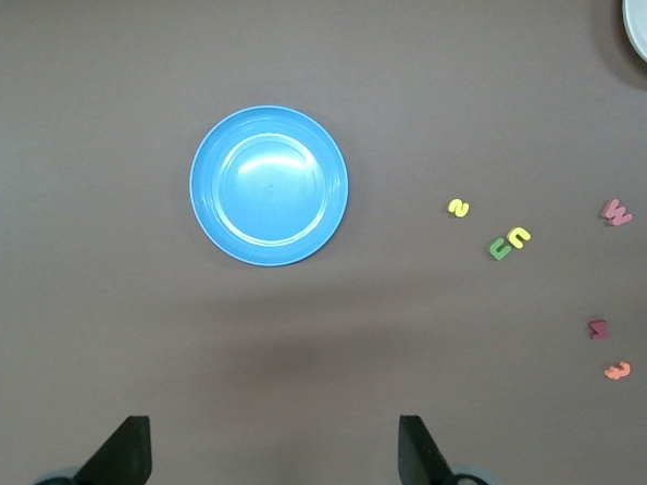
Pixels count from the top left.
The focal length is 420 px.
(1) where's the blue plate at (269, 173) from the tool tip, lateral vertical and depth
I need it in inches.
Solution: left 1.3, up 5.8 and forward 15.4
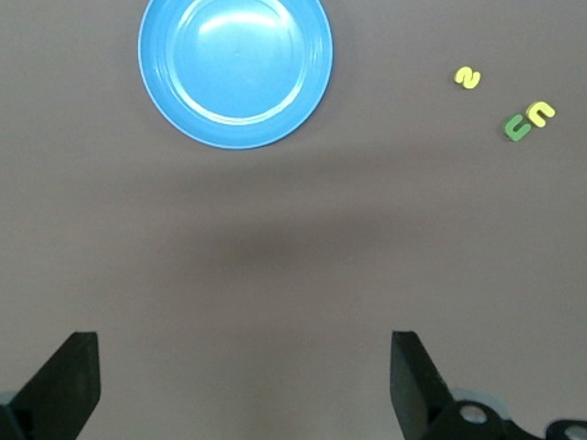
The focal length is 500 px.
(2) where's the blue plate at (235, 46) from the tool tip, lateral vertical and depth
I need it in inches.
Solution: left 1.3, up 5.7 and forward 14.6
